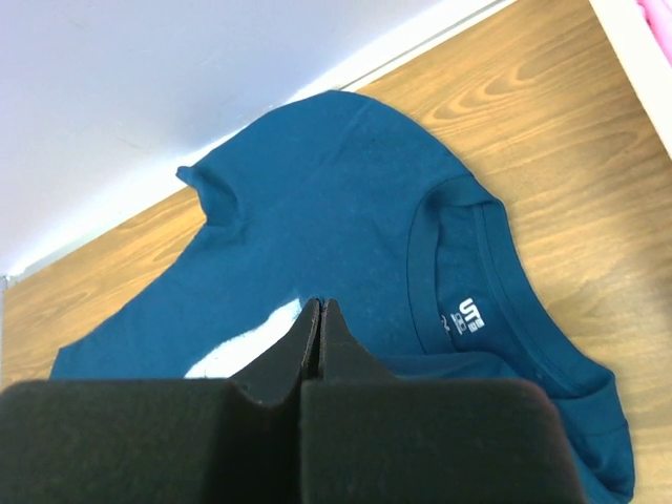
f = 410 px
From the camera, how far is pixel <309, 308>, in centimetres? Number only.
14

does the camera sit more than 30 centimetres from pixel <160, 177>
Yes.

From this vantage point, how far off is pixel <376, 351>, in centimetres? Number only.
33

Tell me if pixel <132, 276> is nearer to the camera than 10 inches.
No.

